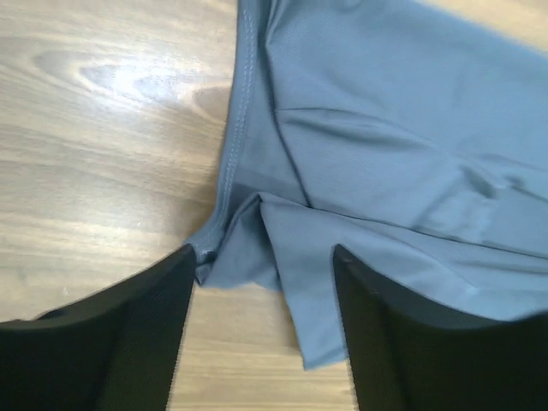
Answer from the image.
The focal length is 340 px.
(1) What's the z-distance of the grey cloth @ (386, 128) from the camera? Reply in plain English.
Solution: 9.2 inches, roughly.
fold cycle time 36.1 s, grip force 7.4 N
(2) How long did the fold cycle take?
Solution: The fold cycle took 36.1 s.
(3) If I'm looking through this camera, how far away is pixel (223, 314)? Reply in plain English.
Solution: Approximately 9.7 inches.
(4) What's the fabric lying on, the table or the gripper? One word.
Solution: Table
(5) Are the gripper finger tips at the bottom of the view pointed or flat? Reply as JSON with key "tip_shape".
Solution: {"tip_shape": "pointed"}
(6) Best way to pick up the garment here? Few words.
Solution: Pinch a raised fold, lift slowly
